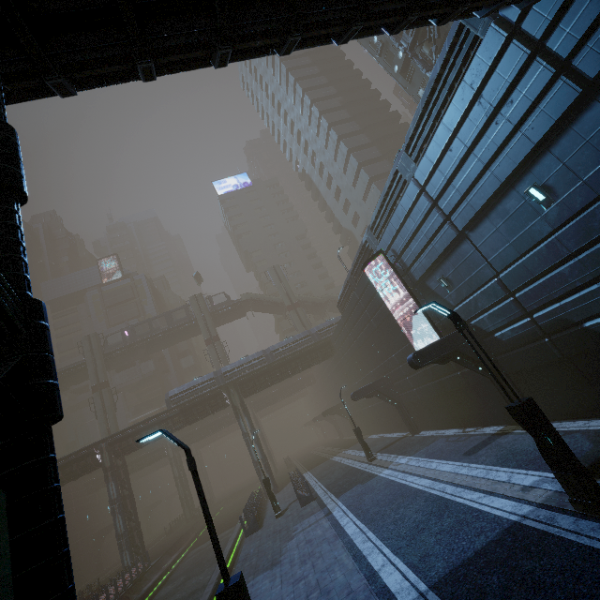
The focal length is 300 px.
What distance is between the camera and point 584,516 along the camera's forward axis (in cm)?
665

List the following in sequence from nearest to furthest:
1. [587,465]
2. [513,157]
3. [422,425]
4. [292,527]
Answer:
1. [587,465]
2. [513,157]
3. [292,527]
4. [422,425]

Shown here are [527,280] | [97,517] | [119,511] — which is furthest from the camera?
[97,517]

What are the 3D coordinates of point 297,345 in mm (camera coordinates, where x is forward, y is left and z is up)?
(35594, 278, -5395)

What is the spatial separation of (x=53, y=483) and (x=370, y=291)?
21277 millimetres

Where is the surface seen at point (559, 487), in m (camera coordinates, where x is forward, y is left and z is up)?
(8.05, -6.96, -5.05)

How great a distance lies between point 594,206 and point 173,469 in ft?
185

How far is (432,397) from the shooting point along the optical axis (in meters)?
20.5

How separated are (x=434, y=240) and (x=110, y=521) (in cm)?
6292

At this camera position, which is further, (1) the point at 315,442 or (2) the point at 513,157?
(1) the point at 315,442

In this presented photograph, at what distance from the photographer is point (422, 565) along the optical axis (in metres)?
7.80

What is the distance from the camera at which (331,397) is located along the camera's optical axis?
162ft

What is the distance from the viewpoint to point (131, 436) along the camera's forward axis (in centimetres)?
3103

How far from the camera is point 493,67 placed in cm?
945

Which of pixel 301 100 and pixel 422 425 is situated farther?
pixel 301 100

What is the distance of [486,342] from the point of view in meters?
13.9

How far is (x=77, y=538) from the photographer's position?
131 ft

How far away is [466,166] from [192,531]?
158ft

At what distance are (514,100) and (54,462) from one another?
1328cm

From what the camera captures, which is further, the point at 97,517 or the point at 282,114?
the point at 282,114

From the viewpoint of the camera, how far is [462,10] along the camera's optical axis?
6.53m

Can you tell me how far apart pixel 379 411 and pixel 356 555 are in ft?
70.4

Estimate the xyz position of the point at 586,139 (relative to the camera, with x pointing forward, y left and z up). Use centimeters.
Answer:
(817, -780, 438)
